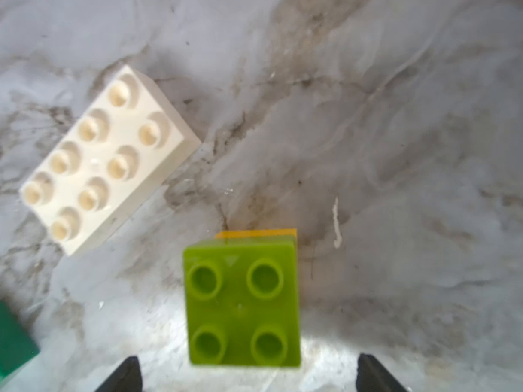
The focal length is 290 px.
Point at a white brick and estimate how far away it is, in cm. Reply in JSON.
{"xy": [108, 160], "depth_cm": 10.1}
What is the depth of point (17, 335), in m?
0.14
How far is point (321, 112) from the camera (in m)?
0.11
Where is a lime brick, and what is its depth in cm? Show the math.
Pixel: (241, 303)
Endpoints: (185, 303), (298, 298)
Size in pixels = √((298 − 185)² + (303 − 298)²) = 113 px
Physical size ≈ 3.1 cm
Depth = focal length × physical size / size in pixels = 290 × 3.1 / 113 = 8.0 cm
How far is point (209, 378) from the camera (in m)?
0.13
